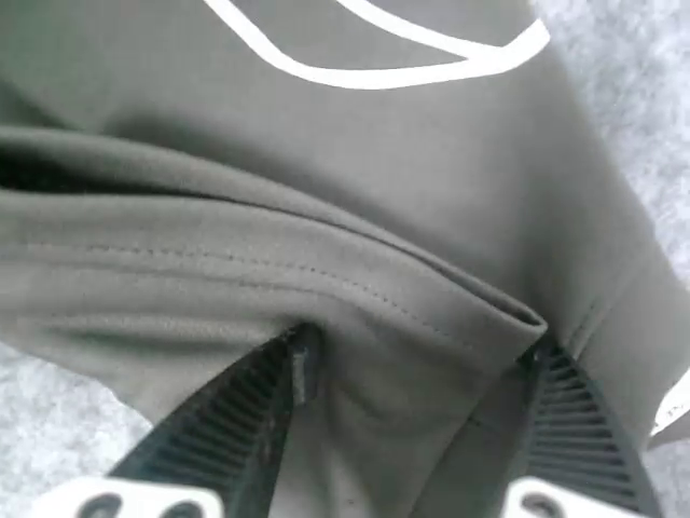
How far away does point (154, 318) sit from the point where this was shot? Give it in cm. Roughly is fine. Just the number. 13
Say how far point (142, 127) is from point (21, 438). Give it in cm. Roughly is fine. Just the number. 8
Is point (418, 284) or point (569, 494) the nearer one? point (569, 494)
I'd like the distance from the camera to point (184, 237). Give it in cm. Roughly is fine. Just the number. 13
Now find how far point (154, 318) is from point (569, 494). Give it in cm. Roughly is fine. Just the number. 11
